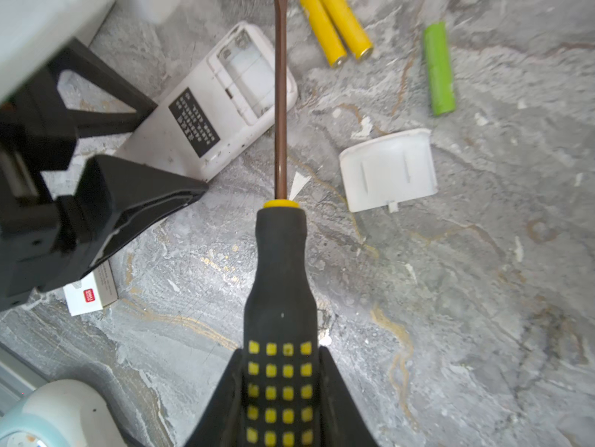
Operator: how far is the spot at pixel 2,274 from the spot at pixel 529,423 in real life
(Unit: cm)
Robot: 25.0 cm.
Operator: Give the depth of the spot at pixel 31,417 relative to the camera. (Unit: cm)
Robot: 15.9 cm.
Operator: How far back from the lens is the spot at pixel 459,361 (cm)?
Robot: 15.4 cm.
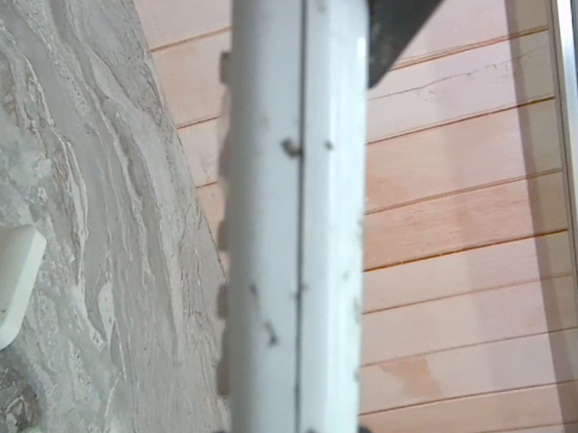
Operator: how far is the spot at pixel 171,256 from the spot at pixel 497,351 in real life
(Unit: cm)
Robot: 41.3 cm.
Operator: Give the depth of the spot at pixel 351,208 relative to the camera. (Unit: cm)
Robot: 6.6 cm.
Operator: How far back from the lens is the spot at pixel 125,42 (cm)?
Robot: 47.6 cm.
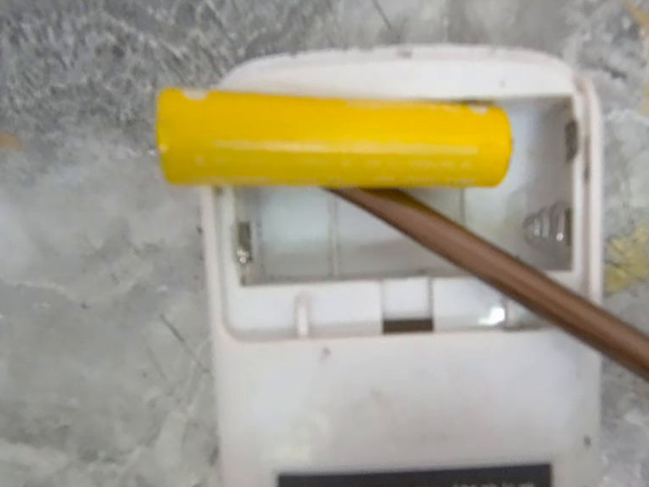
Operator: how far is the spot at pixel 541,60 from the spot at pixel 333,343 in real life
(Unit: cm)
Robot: 4.5 cm.
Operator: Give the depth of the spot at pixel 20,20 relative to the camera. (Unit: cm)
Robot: 9.8 cm.
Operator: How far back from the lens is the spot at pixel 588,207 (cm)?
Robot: 7.4 cm.
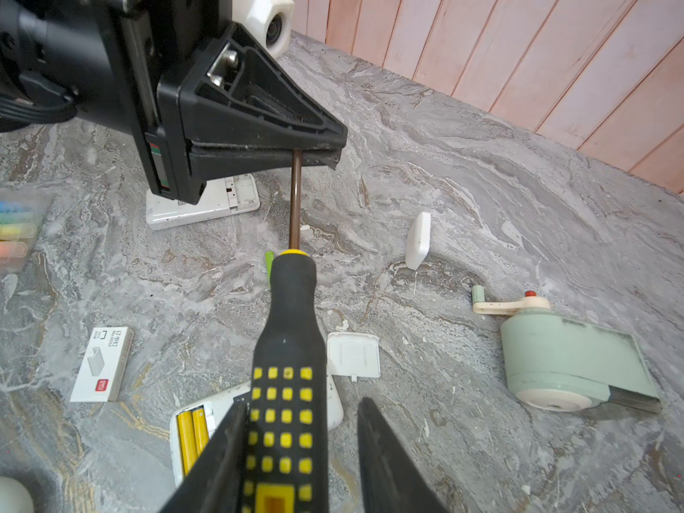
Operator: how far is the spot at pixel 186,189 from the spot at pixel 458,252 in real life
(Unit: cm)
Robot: 30.2 cm.
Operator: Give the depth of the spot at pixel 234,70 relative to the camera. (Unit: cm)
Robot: 13.7 cm.
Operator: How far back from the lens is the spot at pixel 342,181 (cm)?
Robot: 38.7 cm.
